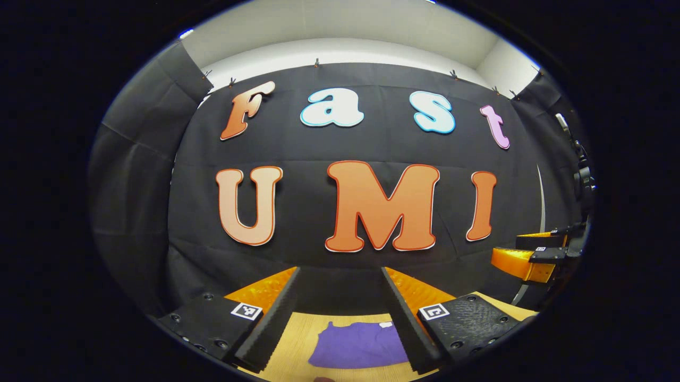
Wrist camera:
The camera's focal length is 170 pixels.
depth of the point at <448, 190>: 492 mm
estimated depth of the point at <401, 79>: 556 mm
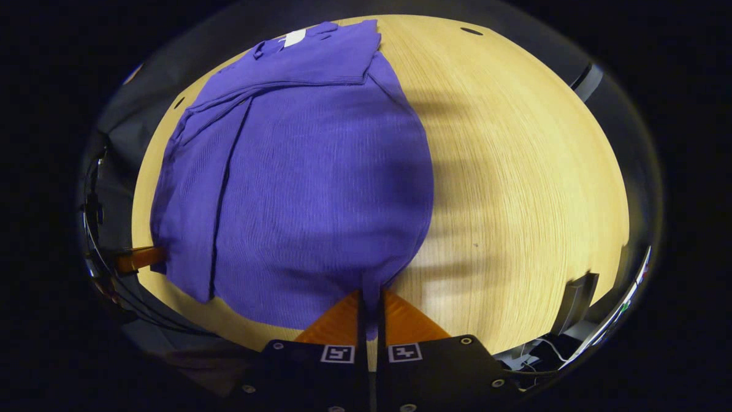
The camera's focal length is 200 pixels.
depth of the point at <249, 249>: 141 mm
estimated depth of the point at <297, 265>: 136 mm
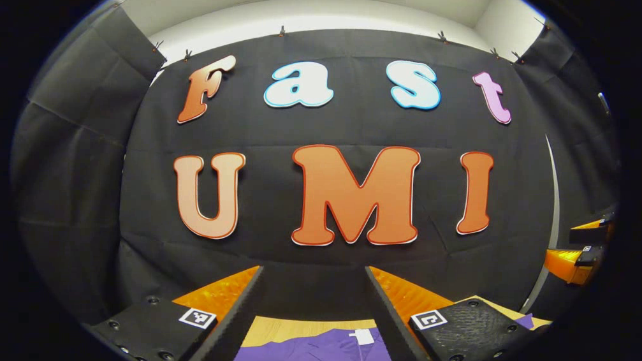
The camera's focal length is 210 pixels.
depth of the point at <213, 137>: 683 mm
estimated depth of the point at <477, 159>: 573 mm
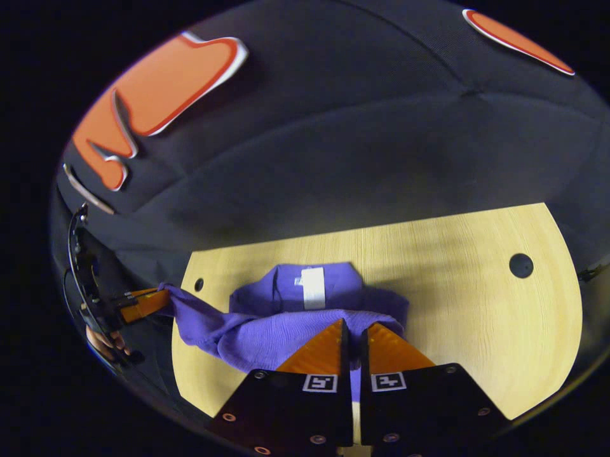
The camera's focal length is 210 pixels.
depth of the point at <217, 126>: 153 mm
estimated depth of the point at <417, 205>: 299 mm
